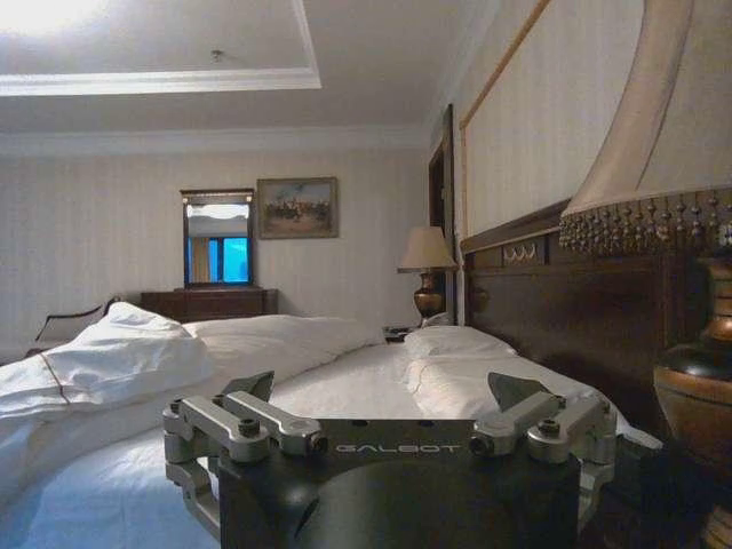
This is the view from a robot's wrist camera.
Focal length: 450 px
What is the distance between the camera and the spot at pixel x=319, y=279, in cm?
I'd say 453.9 centimeters.
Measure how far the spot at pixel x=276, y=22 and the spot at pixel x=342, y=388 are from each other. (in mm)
Straight line: 2439 millimeters.
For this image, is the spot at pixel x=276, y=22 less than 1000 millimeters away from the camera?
no
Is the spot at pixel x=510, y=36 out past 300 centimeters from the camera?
no
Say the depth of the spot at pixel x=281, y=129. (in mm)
I'd say 4546 millimeters.
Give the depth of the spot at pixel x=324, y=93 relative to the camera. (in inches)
The depth is 145.9 inches.
